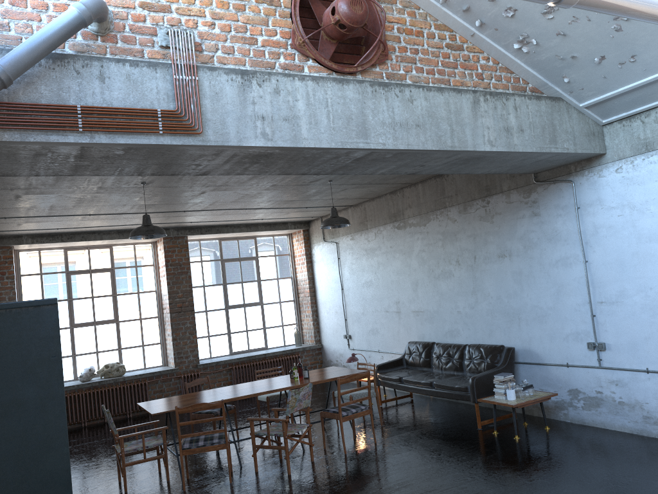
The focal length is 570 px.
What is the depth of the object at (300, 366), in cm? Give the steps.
Edges: (299, 354), (301, 377)
True span ≈ 34.8 cm
Apparent span = √((301 − 299)² + (377 − 354)²) = 23 px
Distance from the camera = focal length × true span / apparent span = 570 × 34.8 / 23 = 862.4 cm
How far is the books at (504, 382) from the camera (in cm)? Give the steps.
Edges: (493, 383), (515, 382)
True span ≈ 29.5 cm
Apparent span = √((515 − 493)² + (383 − 382)²) = 22 px
Distance from the camera = focal length × true span / apparent span = 570 × 29.5 / 22 = 764.3 cm
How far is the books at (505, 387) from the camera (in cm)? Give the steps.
Edges: (494, 387), (514, 387)
True span ≈ 26.5 cm
Apparent span = 514 − 494 = 20 px
Distance from the camera = focal length × true span / apparent span = 570 × 26.5 / 20 = 755.2 cm
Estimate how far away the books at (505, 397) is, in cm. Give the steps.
Edges: (493, 396), (515, 395)
True span ≈ 29.7 cm
Apparent span = √((515 − 493)² + (396 − 395)²) = 22 px
Distance from the camera = focal length × true span / apparent span = 570 × 29.7 / 22 = 769.5 cm
